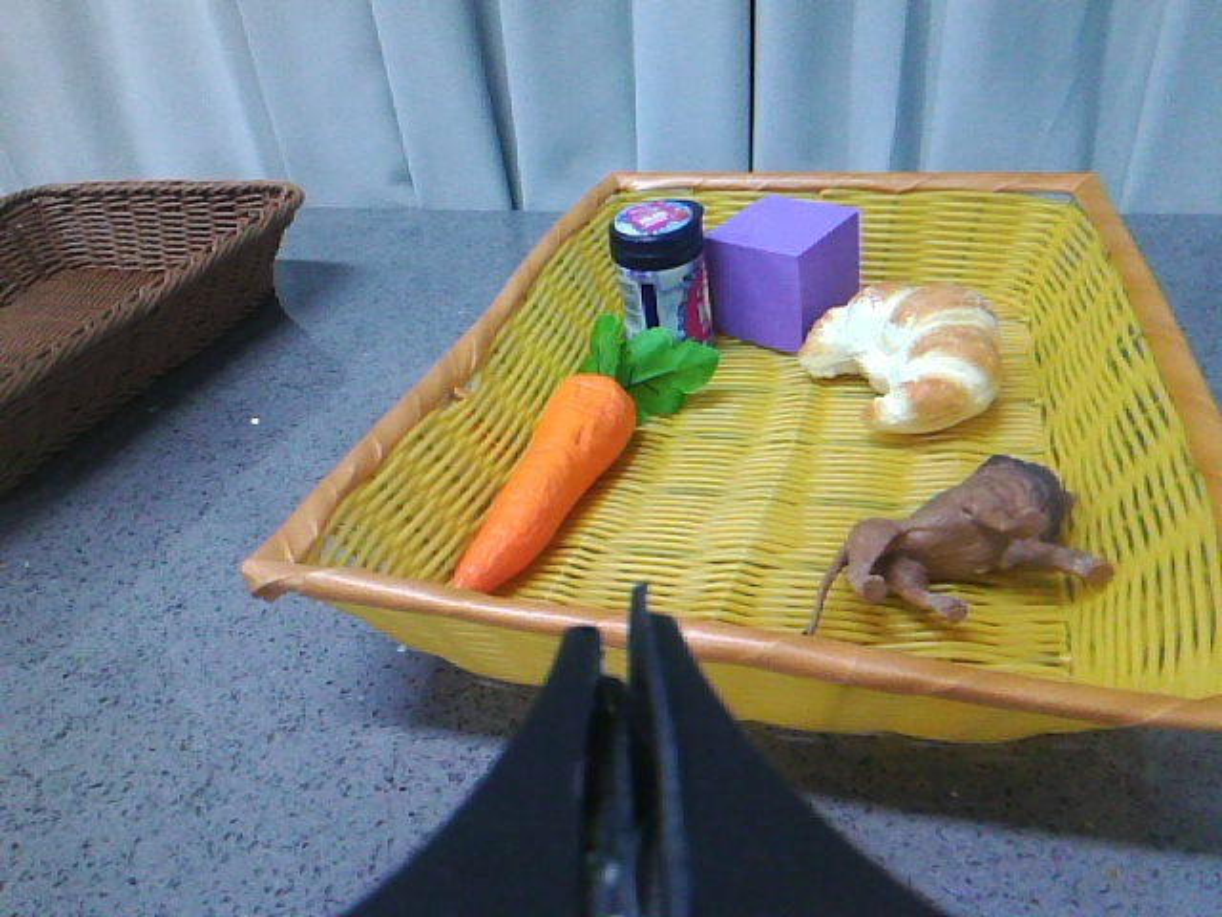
If this photo were rotated a quarter turn clockwise, would the carrot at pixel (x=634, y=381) end up above or below the brown toy animal?
A) above B) below
Answer:
A
To touch the croissant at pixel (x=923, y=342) and then the carrot, should the gripper travel to the right or left?
A) left B) right
Answer:
A
